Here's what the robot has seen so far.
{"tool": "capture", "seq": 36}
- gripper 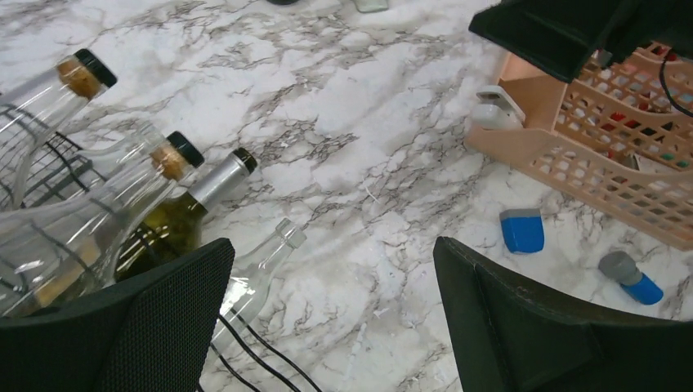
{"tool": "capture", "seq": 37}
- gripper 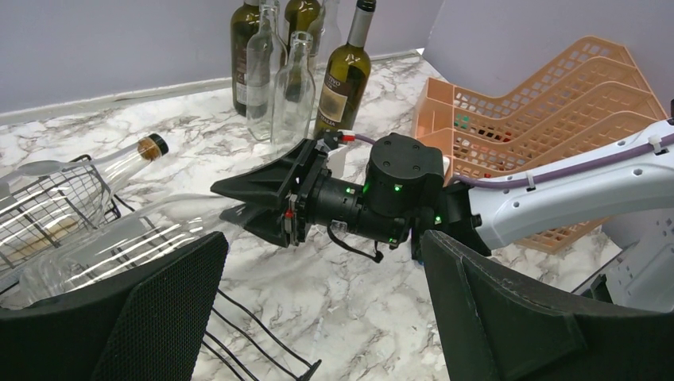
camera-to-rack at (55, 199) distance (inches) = 15.3
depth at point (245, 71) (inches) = 24.5
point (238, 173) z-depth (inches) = 24.6
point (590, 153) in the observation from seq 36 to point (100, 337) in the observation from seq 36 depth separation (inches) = 12.3
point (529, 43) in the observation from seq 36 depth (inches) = 9.2
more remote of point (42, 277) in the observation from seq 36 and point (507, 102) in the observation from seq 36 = point (507, 102) in the observation from seq 36
